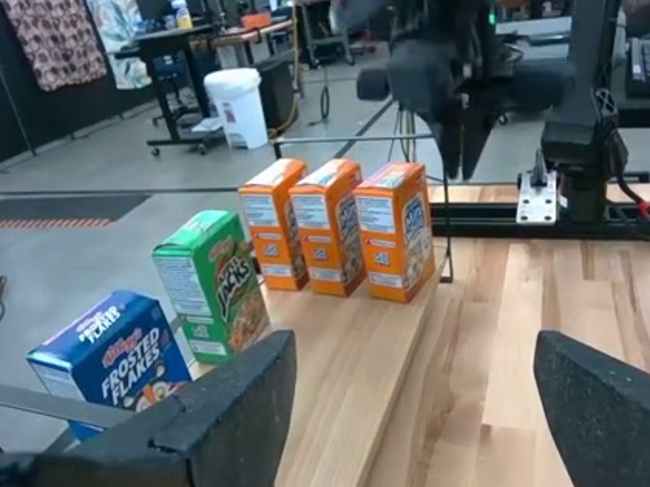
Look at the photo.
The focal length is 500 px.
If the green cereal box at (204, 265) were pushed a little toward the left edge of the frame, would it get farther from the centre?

Yes

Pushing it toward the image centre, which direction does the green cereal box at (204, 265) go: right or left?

Right

